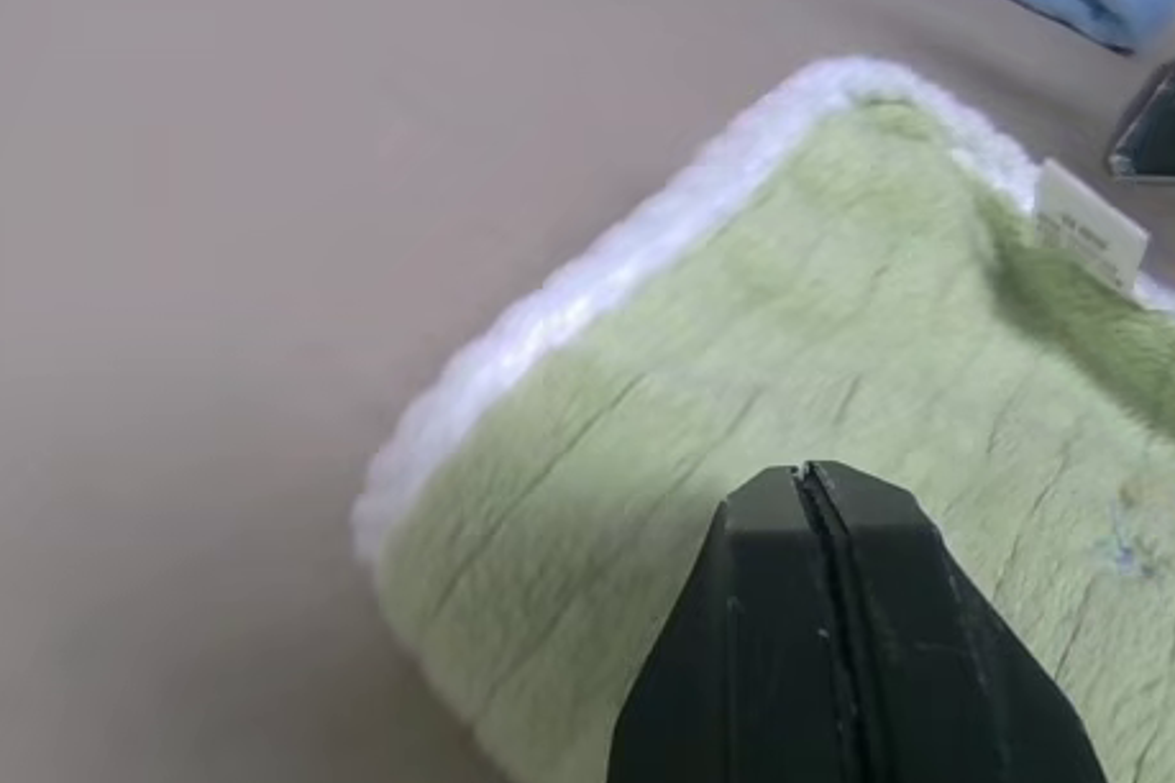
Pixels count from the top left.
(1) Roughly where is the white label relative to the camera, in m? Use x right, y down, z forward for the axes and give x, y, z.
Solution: (0.062, -0.032, 0.167)
